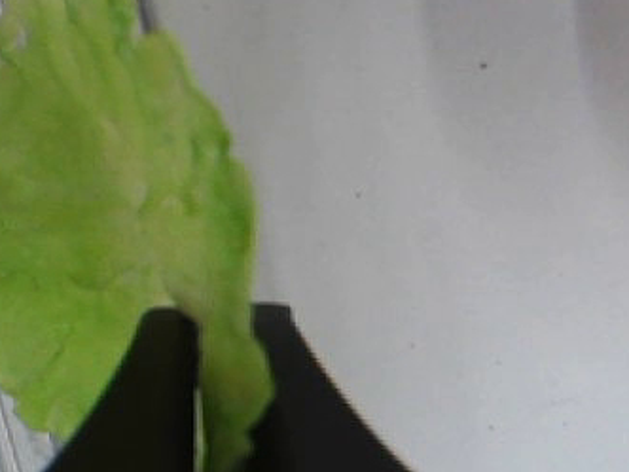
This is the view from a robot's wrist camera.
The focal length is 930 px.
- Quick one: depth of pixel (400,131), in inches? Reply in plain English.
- Roughly 7 in.
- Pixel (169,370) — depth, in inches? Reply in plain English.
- About 4 in.
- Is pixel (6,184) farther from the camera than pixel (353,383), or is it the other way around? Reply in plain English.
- Pixel (353,383) is more distant.
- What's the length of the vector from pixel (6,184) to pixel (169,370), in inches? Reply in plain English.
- 3 in
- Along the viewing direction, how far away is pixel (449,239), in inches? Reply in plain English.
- 7 in.
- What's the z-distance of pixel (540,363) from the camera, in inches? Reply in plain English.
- 7 in or so.
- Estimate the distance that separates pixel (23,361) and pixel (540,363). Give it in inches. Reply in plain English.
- Around 4 in, point to point.
